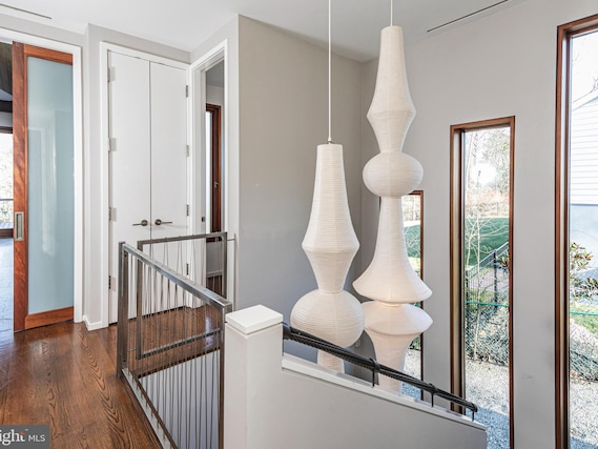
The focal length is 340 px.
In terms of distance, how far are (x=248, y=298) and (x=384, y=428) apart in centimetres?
169

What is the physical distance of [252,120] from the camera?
2.98 metres

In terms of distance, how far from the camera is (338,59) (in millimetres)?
3636

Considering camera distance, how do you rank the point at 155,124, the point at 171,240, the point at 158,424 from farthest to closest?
the point at 155,124
the point at 171,240
the point at 158,424

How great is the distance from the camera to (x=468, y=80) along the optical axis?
2942 millimetres

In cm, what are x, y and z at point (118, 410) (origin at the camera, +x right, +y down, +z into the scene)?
(-99, 102, 193)

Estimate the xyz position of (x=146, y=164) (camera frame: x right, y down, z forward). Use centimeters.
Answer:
(-147, -58, 341)

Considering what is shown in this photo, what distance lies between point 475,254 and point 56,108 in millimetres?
4001

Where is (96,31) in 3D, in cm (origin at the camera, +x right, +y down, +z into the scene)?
(-177, -169, 309)

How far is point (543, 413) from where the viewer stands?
8.25ft

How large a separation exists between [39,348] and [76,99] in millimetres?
2152

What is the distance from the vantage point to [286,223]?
129 inches

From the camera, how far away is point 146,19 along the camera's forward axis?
297cm

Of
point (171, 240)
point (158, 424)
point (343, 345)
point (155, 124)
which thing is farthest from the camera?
point (155, 124)

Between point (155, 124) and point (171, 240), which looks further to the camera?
point (155, 124)

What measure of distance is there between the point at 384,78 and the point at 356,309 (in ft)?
4.99

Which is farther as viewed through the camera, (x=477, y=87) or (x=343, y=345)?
(x=477, y=87)

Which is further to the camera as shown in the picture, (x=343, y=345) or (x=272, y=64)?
(x=272, y=64)

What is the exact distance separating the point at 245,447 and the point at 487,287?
2625 mm

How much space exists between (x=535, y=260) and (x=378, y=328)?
1339 millimetres

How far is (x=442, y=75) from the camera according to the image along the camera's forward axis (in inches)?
123

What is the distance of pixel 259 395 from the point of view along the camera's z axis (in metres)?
1.06

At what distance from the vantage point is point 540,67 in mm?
2496
